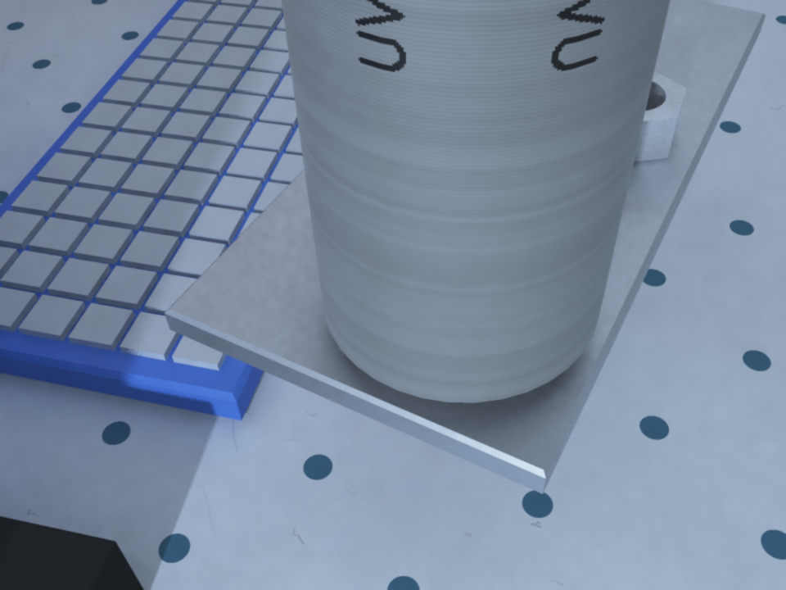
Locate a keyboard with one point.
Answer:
(151, 210)

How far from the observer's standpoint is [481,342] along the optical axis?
0.505ft

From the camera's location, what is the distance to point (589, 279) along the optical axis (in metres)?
0.155

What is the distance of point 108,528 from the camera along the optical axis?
248mm

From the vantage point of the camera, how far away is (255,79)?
38.4cm

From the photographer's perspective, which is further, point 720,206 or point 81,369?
point 720,206

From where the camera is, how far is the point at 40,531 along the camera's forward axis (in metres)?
0.211

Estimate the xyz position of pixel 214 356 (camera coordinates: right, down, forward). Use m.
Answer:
(-0.058, 0.020, 0.271)

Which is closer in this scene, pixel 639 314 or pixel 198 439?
pixel 198 439

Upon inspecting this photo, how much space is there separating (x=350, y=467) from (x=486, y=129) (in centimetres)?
16.3

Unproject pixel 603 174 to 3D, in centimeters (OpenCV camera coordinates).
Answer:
(3.4, -2.0, 13.5)

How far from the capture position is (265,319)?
19.3 cm

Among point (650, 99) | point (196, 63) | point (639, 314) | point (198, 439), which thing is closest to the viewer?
point (650, 99)

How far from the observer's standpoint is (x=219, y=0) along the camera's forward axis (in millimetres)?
442

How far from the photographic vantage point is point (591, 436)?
26.5 centimetres

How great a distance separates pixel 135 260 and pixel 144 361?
0.154ft

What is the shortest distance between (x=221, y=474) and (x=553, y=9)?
19.4 cm
